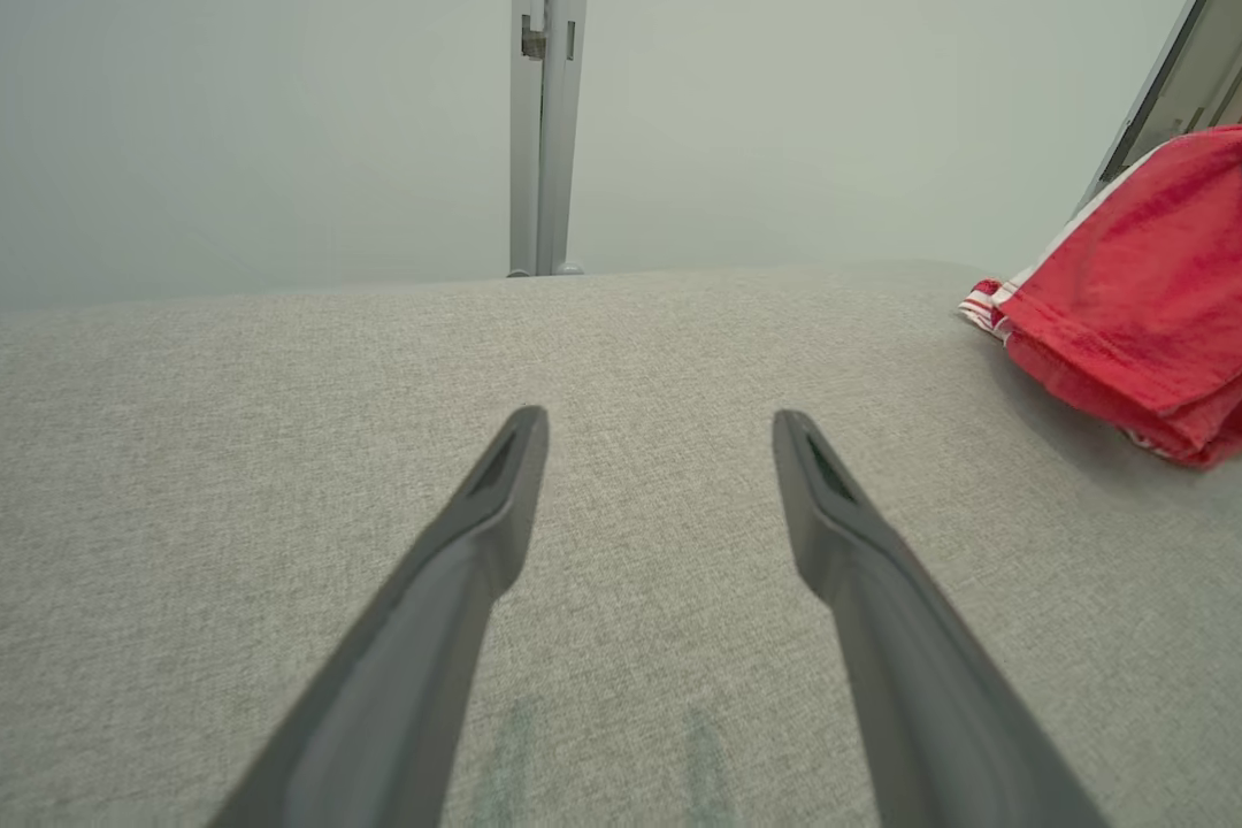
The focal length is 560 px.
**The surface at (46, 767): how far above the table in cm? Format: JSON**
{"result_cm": 0.0}

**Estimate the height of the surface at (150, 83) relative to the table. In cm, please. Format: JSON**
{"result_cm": 4.3}

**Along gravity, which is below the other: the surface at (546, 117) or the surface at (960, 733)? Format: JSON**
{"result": "surface at (546, 117)"}

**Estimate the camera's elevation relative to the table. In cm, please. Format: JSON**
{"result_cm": 15.7}

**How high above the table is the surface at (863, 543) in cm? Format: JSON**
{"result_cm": 10.2}

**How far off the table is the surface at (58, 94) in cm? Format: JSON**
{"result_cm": 3.2}

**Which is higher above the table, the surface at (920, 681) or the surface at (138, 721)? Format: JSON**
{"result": "surface at (920, 681)"}

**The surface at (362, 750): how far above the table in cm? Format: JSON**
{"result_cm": 9.6}

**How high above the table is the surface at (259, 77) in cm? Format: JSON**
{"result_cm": 5.1}

